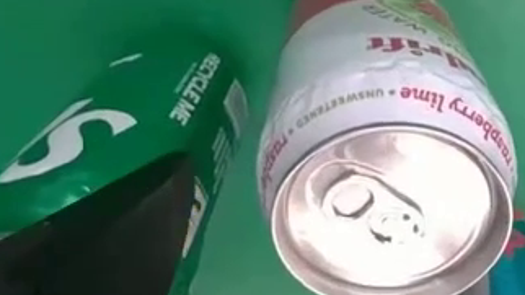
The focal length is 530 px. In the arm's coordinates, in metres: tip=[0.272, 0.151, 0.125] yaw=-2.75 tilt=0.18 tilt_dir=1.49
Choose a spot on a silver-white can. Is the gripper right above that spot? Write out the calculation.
Silver-white can: at (387, 150)
Spot straight below the gripper: (378, 154)
Offset right in the picture ≈ 0.002 m
Offset up in the picture ≈ 0.000 m
Picture right, in the arm's axes = (cos(yaw), sin(yaw)) = (cos(-2.75), sin(-2.75)) = (-0.924, -0.382)
Picture up, in the arm's axes = (-sin(yaw), cos(yaw)) = (0.382, -0.924)
Move = offset right × picture right + offset up × picture up = 0.002 × (-0.924, -0.382) + 0.000 × (0.382, -0.924) = (-0.002, -0.001) m
Target = tip + move = (0.272, 0.151) + (-0.002, -0.001) = (0.270, 0.150) m
Distance to move = √((-0.002)² + (-0.001)²) = 0.002 m
Lined up (within 0.02 m)? 0.002 < 0.02, so yes
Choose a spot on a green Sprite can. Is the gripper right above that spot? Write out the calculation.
Green Sprite can: at (162, 105)
Spot straight below the gripper: (378, 154)
Offset right in the picture ≈ -0.069 m
Offset up in the picture ≈ -0.020 m (as if seen from straight overhead; perspective puts the point's pixel above the landing spot)
Picture right, in the arm's axes = (cos(yaw), sin(yaw)) = (cos(-2.75), sin(-2.75)) = (-0.924, -0.382)
Picture up, in the arm's axes = (-sin(yaw), cos(yaw)) = (0.382, -0.924)
Move = offset right × picture right + offset up × picture up = -0.069 × (-0.924, -0.382) + (-0.020) × (0.382, -0.924) = (0.056, 0.045) m
Target = tip + move = (0.272, 0.151) + (0.056, 0.045) = (0.328, 0.196) m
Distance to move = √(0.056² + 0.045²) = 0.072 m
Lined up (within 0.02 m)? 0.072 ≥ 0.02, so no
